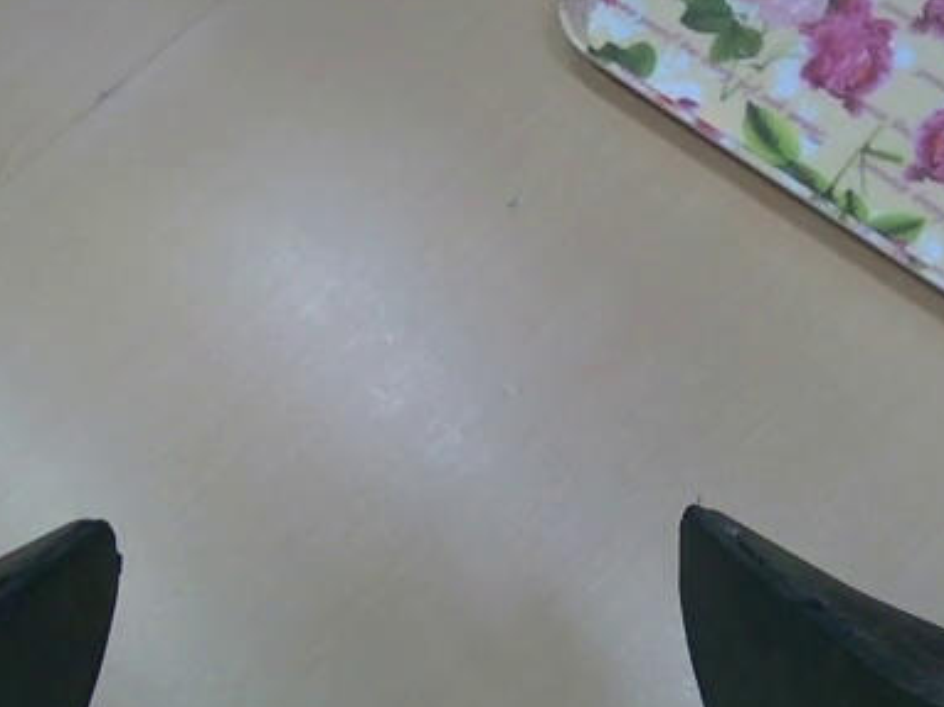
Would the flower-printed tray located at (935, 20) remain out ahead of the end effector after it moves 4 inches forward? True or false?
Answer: true
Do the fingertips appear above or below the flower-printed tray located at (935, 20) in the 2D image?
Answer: below
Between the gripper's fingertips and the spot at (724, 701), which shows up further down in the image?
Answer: the spot at (724, 701)
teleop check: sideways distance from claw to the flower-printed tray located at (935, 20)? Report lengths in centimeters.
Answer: 17.6 centimeters to the right
